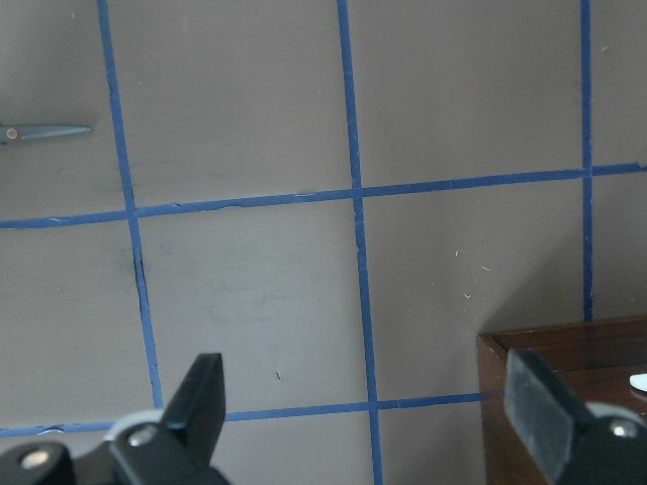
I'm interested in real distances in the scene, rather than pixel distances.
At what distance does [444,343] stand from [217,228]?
0.274 meters

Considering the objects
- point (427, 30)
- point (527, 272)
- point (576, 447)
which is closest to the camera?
point (576, 447)

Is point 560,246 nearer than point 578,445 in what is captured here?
No

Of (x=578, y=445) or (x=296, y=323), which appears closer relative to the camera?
(x=578, y=445)

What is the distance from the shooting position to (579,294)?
1.667 feet

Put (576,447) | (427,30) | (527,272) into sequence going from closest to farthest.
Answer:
(576,447) → (427,30) → (527,272)

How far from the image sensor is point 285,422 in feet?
1.744

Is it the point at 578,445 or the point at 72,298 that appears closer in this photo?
the point at 578,445

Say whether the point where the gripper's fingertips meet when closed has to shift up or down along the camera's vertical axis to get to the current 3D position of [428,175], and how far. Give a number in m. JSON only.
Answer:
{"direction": "up", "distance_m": 0.107}

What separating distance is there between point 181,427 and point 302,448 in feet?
1.540

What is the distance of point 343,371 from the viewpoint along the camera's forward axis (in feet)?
1.713

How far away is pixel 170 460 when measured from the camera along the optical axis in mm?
87

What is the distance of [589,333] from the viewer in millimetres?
474

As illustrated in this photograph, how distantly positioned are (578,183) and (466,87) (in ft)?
0.507

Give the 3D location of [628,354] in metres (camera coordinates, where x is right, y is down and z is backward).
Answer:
(0.267, 0.102, -0.425)

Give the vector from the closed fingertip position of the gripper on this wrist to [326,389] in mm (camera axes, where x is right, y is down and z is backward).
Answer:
(-18, 126, -366)

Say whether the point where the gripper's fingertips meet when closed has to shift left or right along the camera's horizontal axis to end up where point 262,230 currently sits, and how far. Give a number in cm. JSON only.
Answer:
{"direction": "left", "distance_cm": 8.5}

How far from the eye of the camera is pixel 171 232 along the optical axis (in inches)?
19.79

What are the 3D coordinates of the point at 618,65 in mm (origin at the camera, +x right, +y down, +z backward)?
(289, -178, -475)

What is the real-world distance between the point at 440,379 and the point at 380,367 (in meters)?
0.067

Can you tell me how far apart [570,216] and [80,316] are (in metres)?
0.538

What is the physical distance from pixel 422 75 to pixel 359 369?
31.9 cm

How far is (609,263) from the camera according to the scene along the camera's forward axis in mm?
503

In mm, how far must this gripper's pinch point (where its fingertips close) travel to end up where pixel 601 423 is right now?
75

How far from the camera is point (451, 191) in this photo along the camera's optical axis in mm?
494

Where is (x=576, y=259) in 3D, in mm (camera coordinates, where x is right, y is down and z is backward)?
(261, 19, -503)

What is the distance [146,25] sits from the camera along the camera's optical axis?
0.475 meters
